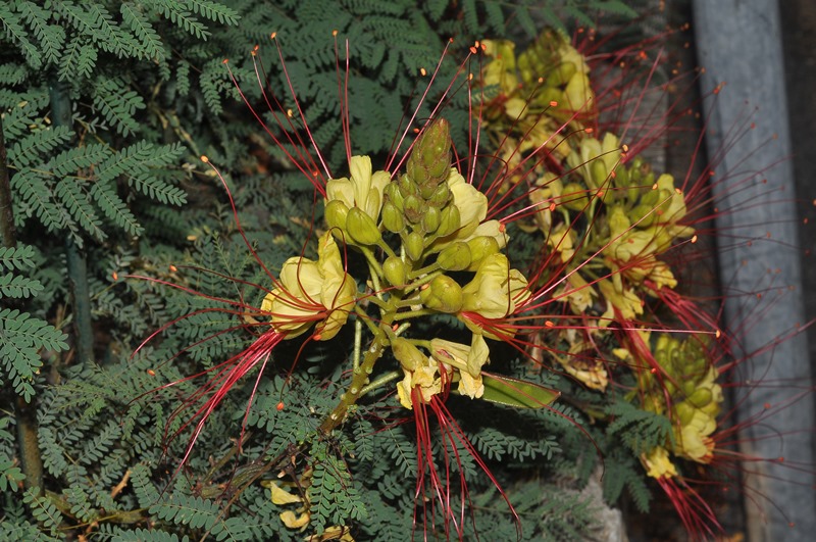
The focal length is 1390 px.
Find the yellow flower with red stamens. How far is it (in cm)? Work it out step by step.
Location: (312, 294)
Edges: (285, 332), (339, 249)
Apparent span = sqrt((339 - 285)^2 + (332 - 249)^2) = 99 px
Real span: about 3.6 cm
Depth = focal length * real span / apparent span = 1390 * 3.6 / 99 = 50.5 cm
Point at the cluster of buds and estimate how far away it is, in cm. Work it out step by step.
Location: (683, 396)
Edges: (670, 336), (697, 461)
Apparent span = sqrt((697 - 670)^2 + (461 - 336)^2) = 128 px
Real span: about 6.2 cm
Depth = focal length * real span / apparent span = 1390 * 6.2 / 128 = 67.3 cm
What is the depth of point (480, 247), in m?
0.507
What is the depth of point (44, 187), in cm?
56.0
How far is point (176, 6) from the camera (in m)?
0.537
